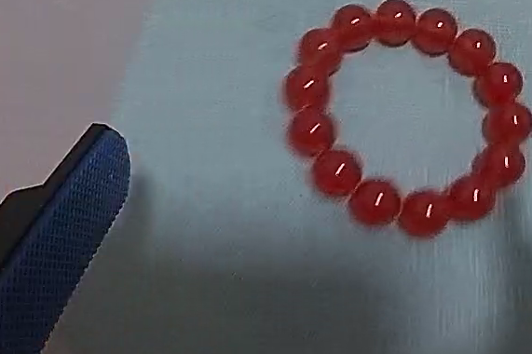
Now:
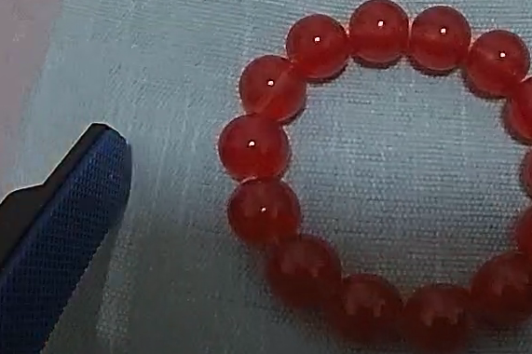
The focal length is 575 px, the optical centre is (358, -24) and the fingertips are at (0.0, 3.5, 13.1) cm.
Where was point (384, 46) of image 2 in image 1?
[397, 31]
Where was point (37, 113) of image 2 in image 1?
[132, 66]
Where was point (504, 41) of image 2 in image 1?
[480, 36]
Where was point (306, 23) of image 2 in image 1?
[346, 10]
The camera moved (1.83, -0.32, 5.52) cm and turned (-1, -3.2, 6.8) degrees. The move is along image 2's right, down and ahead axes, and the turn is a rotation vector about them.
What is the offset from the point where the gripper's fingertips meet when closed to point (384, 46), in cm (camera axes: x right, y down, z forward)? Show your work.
Match in image 1: (397, 31)
Lens distortion: small
Without the rotation = (397, 31) rotated by (1, 3.2, -6.8) degrees = (435, 14)
Parallax in x = 435 − 384 = 51 px
Pixels from centre = 435 − 358 = 77 px
Depth = (focal length × move right − pixels from centre × move ahead) ÷ parallax = (575 × 1.83 − 77 × 5.52) ÷ 51 = (1052.25 − 425.04) ÷ 51 = 627.21 ÷ 51 = 12.3 cm
Right of the camera = (x − centre x) × depth ÷ focal length = (384 − 358) × 12.3 ÷ 575 = 0.6 cm
Down from the camera = (y − centre y) × depth ÷ focal length = (46 − (-24)) × 12.3 ÷ 575 = 1.5 cm
Offset = (right, down, depth) − fingertips = (0.6, 1.5, 12.3) − (0.0, 3.5, 13.1) = (0.6, -2.0, -0.8) cm
Is that point where the fingertips would close? no
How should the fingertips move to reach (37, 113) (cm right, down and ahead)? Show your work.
Match in image 1: (132, 66)
Lens distortion: too large to triangulate
Depth by eye ≈ 11.5 cm
Right of the camera ≈ -7.4 cm
Down from the camera ≈ 3.2 cm
Offset = (right, down, depth) − fingertips = (-7.4, 3.2, 11.5) − (0.0, 3.5, 13.1) = (-7.4, -0.3, -1.6) cm
Is that point where the fingertips would close? no
